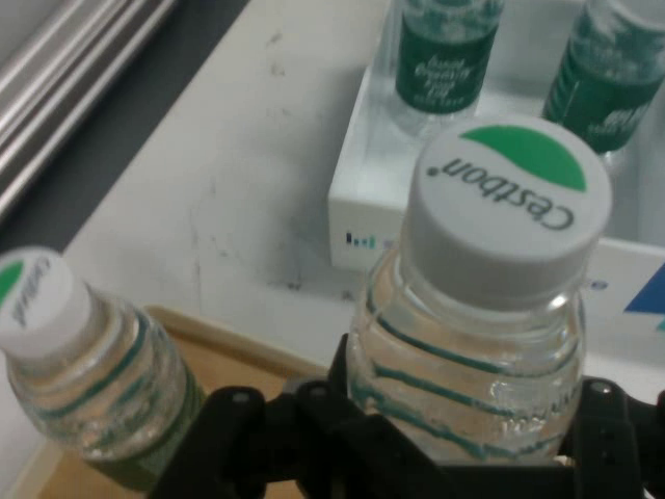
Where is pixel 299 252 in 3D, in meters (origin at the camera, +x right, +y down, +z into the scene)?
(-0.023, 0.002, 0.425)

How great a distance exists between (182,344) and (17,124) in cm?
29.0

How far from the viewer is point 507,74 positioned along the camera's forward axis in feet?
1.633

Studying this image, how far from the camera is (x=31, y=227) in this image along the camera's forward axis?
0.599 metres

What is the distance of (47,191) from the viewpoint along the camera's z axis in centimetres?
60.5

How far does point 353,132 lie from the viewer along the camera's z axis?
0.375 meters

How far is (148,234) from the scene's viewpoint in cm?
43.6

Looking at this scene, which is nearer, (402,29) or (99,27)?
(402,29)

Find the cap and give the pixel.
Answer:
[506, 204]

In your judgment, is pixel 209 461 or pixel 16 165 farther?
pixel 16 165

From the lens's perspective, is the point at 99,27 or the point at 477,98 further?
the point at 99,27

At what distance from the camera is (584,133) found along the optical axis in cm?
40.3

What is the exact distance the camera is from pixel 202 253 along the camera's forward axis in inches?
16.79

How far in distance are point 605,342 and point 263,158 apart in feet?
0.865

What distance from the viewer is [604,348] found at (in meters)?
0.381

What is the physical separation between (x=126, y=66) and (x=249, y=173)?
262mm

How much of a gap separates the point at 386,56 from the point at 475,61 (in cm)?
6.6

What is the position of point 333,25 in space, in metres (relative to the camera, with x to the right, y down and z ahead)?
(0.000, -0.193, 0.544)
